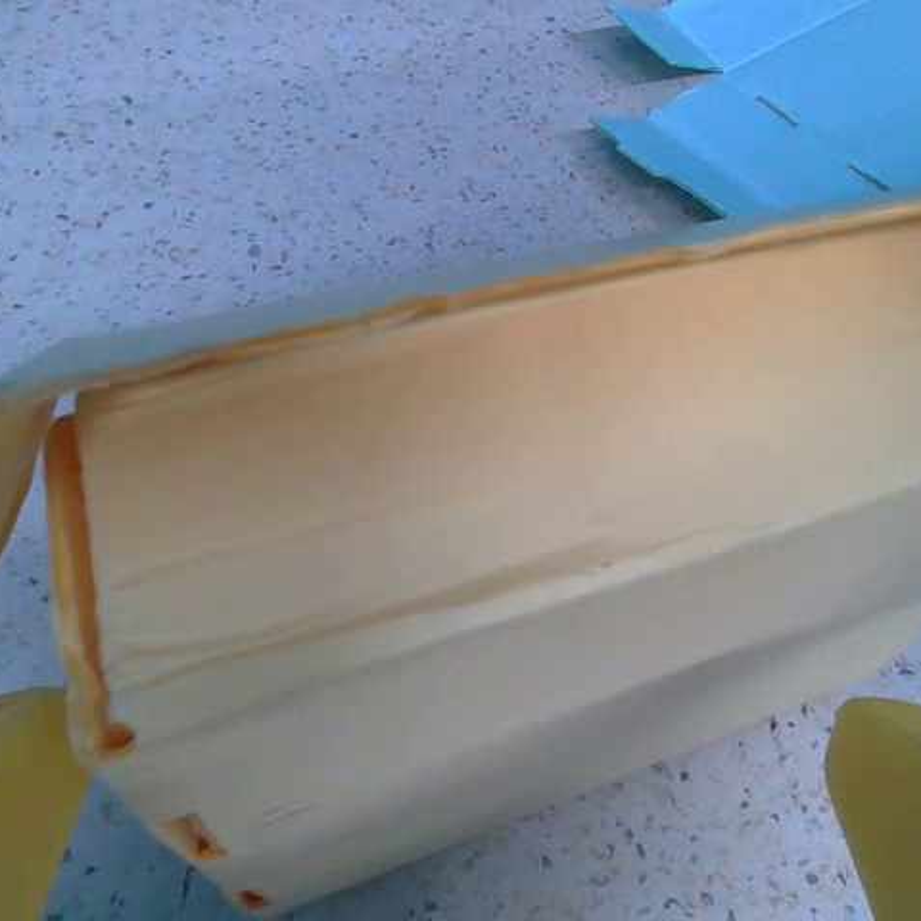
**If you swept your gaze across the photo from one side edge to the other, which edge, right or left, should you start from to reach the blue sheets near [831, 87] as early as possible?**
Right.

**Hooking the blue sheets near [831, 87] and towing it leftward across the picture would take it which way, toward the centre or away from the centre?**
Toward the centre.

